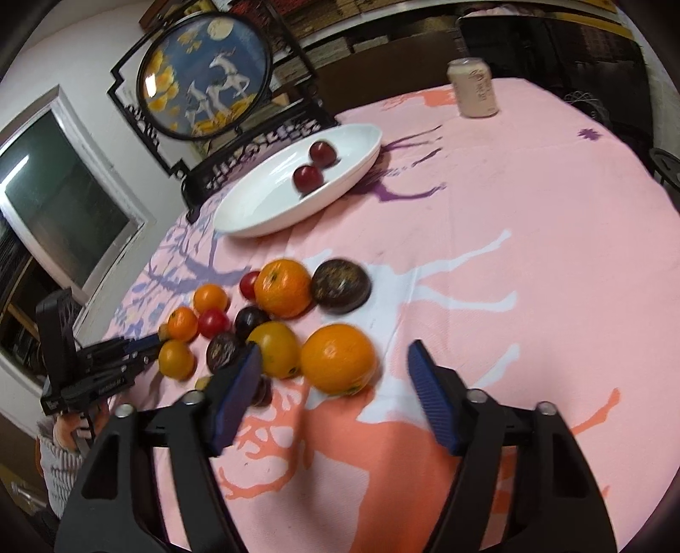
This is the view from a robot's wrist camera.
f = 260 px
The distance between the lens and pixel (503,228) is 160 mm.
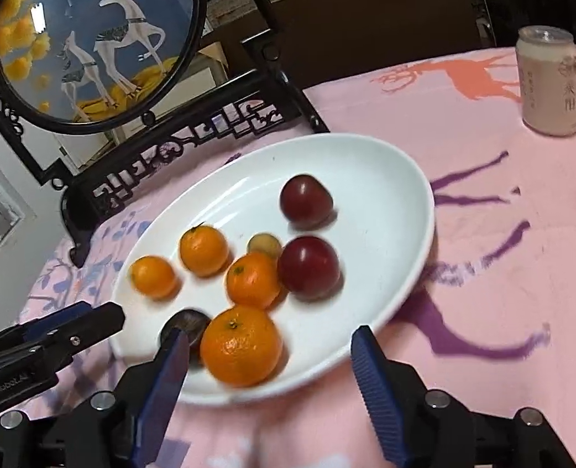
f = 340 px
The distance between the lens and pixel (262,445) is 157 mm.
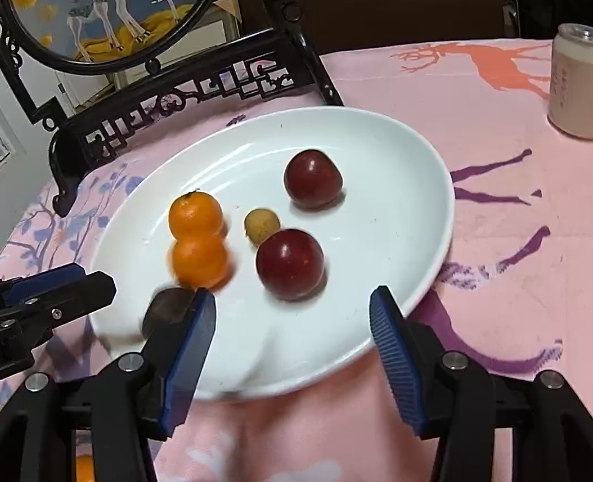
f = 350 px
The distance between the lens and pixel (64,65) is 313 mm.
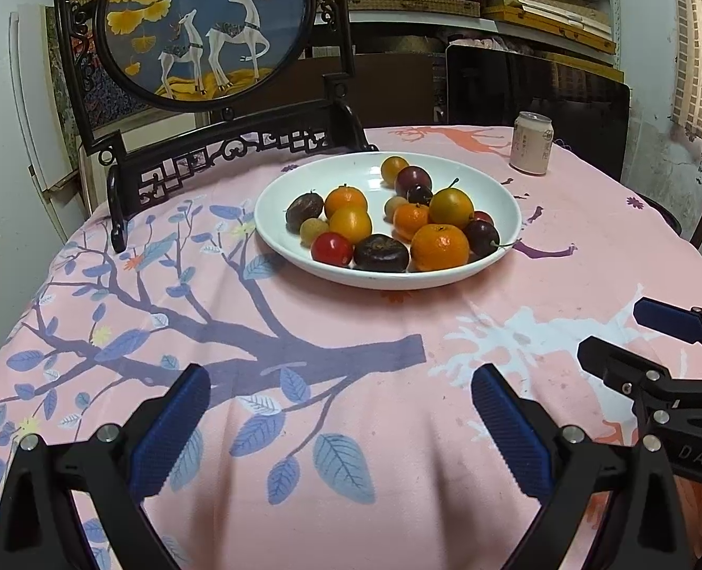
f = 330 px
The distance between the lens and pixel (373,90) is 1008 mm.
